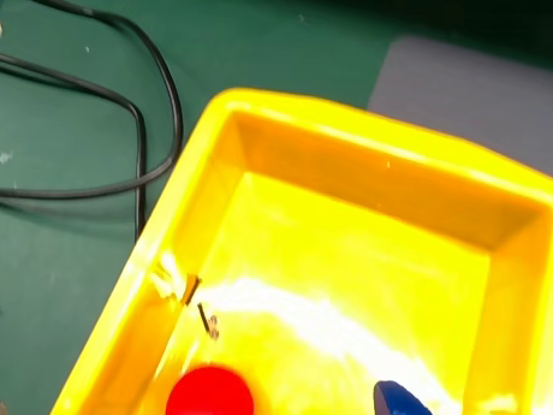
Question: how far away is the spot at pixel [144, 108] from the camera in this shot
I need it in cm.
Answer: 19.7

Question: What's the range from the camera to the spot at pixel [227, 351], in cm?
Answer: 16.8

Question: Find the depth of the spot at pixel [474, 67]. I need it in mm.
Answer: 202

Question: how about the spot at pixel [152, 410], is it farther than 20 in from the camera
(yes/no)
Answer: no

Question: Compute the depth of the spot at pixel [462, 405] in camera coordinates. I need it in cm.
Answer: 16.0

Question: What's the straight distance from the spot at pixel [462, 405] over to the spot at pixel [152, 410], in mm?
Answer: 115

